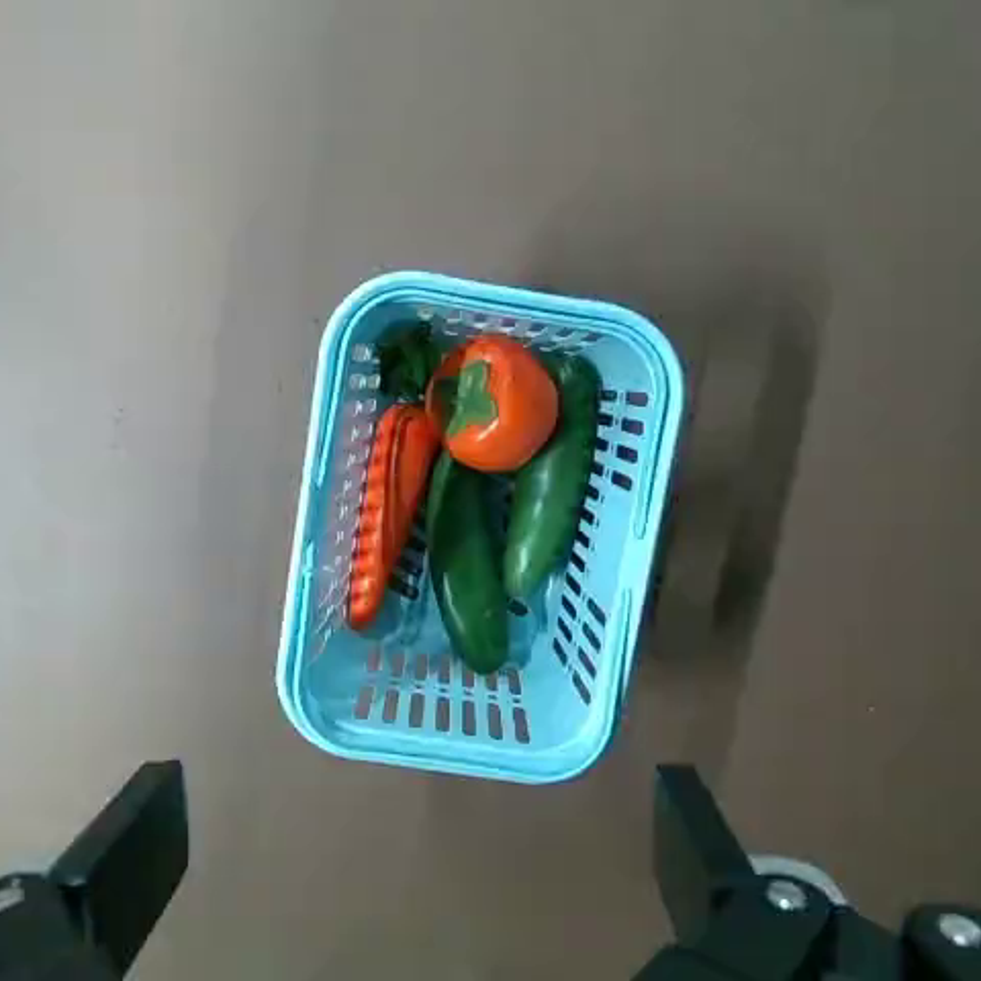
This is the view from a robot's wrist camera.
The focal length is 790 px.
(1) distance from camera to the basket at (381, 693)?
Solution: About 20 inches
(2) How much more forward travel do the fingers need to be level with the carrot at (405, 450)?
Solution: About 15 inches
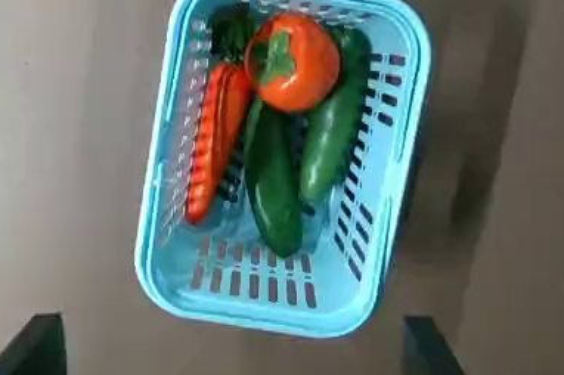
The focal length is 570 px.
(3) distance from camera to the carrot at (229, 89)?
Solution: About 21 inches
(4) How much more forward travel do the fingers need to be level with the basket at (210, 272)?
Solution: About 14 inches
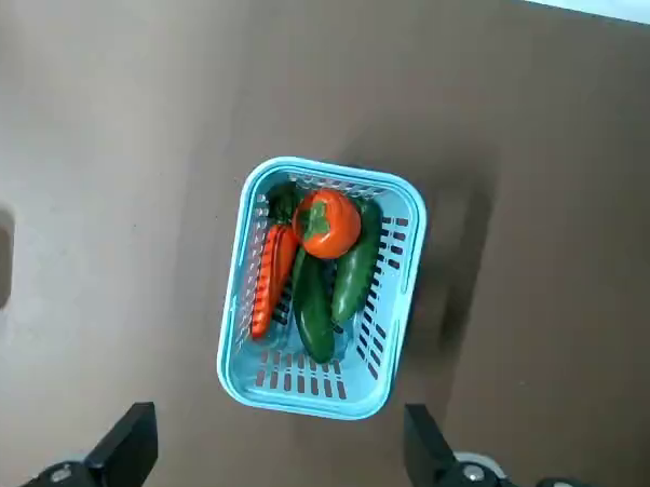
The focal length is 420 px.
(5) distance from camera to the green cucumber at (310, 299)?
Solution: About 22 inches
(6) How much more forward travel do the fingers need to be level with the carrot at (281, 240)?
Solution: About 16 inches
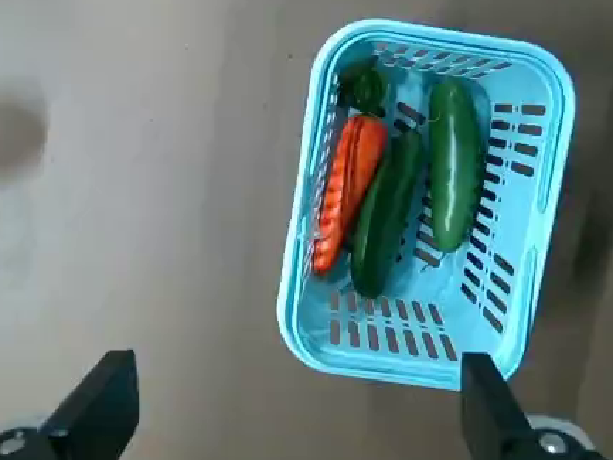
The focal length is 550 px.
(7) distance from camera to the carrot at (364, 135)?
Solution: About 20 inches
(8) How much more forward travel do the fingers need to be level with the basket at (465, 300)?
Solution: About 15 inches
